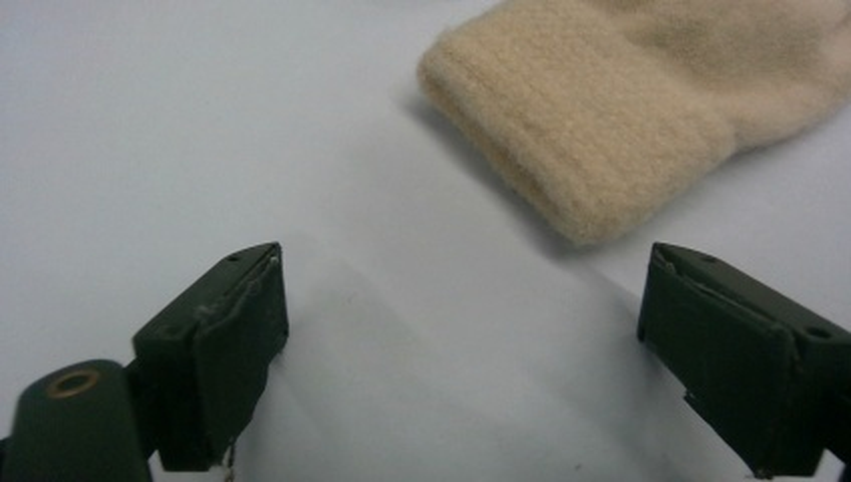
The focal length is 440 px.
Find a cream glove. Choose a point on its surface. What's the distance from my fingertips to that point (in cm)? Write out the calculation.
Where the fingertips would meet: at (459, 266), depth ≈ 11.2 cm
Cream glove: at (643, 111), depth ≈ 10.9 cm
Forward = object depth - fingertip depth = 10.9 - 11.2 = -0.3 cm
Right of the fingertips ≈ 4.6 cm
Down from the fingertips ≈ -3.9 cm
Total distance = √(forward² + right² + down²) = √((-0.3)² + 4.6² + (-3.9)²) = 6.0 cm
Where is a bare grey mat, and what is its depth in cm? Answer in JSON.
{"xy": [201, 121], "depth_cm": 13.3}
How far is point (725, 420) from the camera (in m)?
0.068
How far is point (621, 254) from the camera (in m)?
0.111
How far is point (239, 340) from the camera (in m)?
0.071
